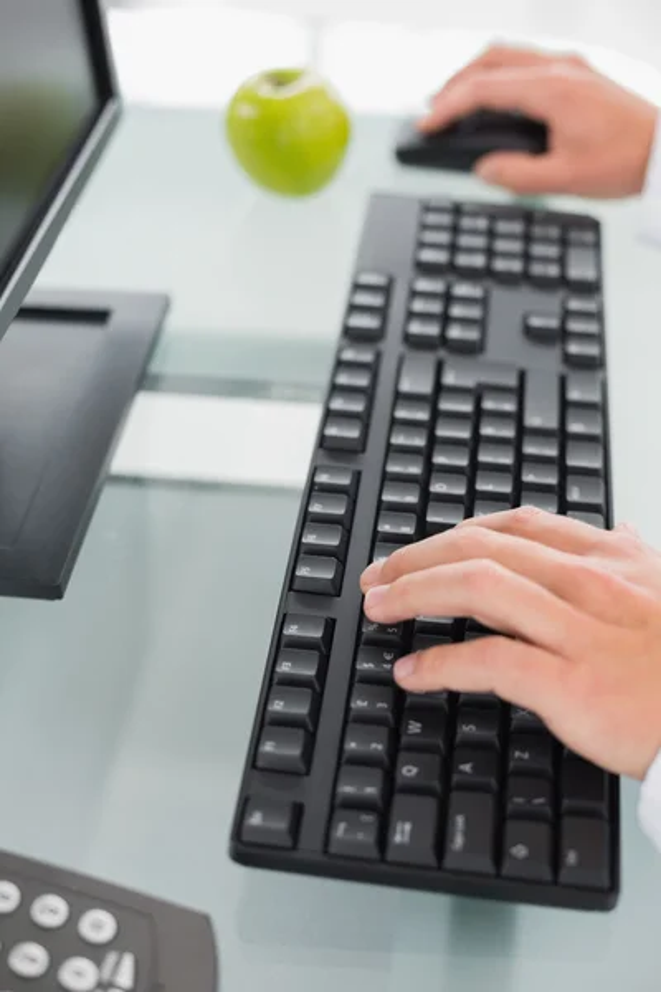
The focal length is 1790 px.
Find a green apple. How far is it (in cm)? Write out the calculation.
Position in the image: (288, 131)
Opposite edges: (255, 76), (321, 187)
Span in the image = sqrt((321 - 255)**2 + (187 - 76)**2) = 129 px
Physical span ~ 7.7 cm
Depth = focal length * physical span / span in the image = 1790 * 7.7 / 129 = 106.8 cm
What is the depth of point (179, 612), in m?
0.827
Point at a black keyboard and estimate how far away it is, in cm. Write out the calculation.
Position in the image: (410, 473)
Opposite edges: (400, 885), (475, 205)
Span in the image = sqrt((475 - 400)**2 + (885 - 205)**2) = 684 px
Physical span ~ 31.0 cm
Depth = focal length * physical span / span in the image = 1790 * 31.0 / 684 = 81.1 cm
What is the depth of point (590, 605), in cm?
75.7
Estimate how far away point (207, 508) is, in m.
0.886
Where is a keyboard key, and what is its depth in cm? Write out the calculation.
Position in the image: (470, 834)
Opposite edges: (470, 872), (471, 792)
Span in the image = sqrt((471 - 470)**2 + (872 - 792)**2) = 80 px
Physical span ~ 3.1 cm
Depth = focal length * physical span / span in the image = 1790 * 3.1 / 80 = 69.4 cm
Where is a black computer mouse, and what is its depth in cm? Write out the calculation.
Position in the image: (471, 141)
Opposite edges: (395, 151), (547, 129)
Span in the image = sqrt((547 - 395)**2 + (151 - 129)**2) = 154 px
Physical span ~ 9.5 cm
Depth = focal length * physical span / span in the image = 1790 * 9.5 / 154 = 110.4 cm
